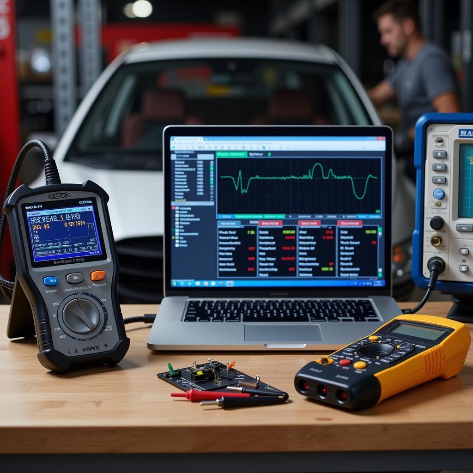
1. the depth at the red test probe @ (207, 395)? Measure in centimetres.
approximately 125.5 cm
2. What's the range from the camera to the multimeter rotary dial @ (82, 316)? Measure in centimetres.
approximately 136.9 cm
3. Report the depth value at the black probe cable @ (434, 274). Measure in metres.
approximately 1.519 m
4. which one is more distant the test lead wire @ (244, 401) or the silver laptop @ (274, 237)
the silver laptop
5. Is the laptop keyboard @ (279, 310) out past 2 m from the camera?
nope
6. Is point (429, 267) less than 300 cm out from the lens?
yep
